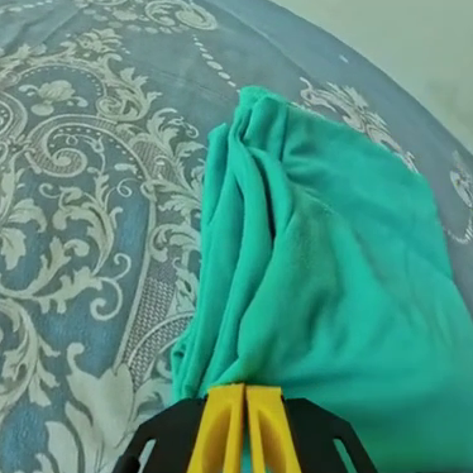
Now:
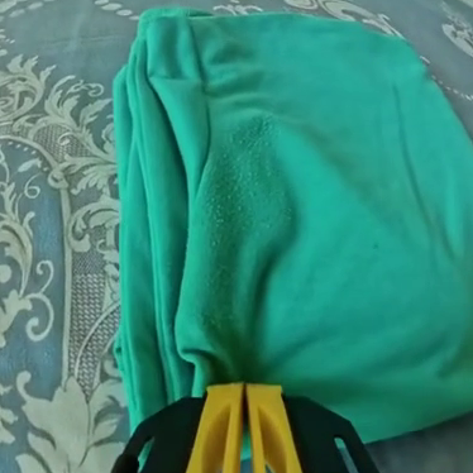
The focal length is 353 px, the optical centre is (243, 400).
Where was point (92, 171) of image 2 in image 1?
[179, 198]
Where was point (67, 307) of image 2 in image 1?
[136, 302]
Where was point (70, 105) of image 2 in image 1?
[169, 134]
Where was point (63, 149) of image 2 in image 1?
[158, 169]
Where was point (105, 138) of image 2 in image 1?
[194, 176]
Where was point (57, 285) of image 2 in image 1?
[131, 279]
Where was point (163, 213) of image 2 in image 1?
[252, 256]
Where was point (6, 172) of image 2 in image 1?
[103, 163]
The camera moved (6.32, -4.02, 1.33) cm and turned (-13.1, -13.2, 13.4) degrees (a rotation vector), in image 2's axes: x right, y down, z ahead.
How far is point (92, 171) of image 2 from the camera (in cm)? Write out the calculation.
Same point in image 1: (179, 198)
Lens distortion: too large to triangulate
Depth: about 19.5 cm
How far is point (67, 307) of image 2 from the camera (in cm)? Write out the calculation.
Same point in image 1: (136, 302)
Lens distortion: too large to triangulate
Depth: about 18.2 cm
